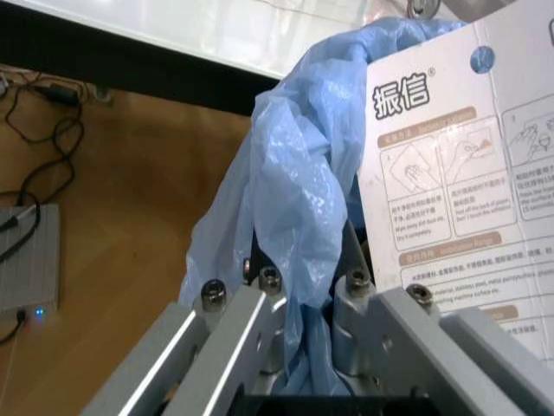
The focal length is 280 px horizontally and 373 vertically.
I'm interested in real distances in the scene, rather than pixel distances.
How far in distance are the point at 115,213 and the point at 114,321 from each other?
29.6 centimetres

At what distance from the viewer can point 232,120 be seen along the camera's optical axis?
144.5cm

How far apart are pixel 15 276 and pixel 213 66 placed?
2.781 ft

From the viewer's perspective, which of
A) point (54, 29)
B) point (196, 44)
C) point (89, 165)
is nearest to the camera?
point (54, 29)

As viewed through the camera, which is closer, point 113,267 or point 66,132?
point 113,267

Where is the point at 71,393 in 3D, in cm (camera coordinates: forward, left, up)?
(69.5, 51.0, -34.7)

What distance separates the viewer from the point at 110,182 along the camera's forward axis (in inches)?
39.84

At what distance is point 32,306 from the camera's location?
0.720m

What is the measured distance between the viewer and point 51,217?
838 millimetres

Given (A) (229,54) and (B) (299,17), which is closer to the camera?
(A) (229,54)

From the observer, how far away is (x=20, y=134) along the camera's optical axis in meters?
0.966

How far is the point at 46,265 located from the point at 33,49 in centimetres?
78.4

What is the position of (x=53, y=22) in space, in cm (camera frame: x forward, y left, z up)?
(17.7, 14.1, 8.8)

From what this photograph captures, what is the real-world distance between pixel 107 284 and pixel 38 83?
2.372 feet

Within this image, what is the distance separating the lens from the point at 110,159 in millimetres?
1057

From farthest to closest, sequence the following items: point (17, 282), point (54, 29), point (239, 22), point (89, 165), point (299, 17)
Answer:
point (89, 165), point (17, 282), point (299, 17), point (239, 22), point (54, 29)

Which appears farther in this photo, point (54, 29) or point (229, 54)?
point (229, 54)

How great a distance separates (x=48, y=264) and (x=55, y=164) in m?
0.326

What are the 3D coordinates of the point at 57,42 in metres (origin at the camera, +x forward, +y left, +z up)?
(0.182, 0.143, 0.082)

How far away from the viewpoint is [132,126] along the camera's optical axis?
1178mm

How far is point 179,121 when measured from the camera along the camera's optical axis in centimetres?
129.8

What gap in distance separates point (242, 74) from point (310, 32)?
4.93 inches

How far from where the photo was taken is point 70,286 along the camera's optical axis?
80.6 centimetres
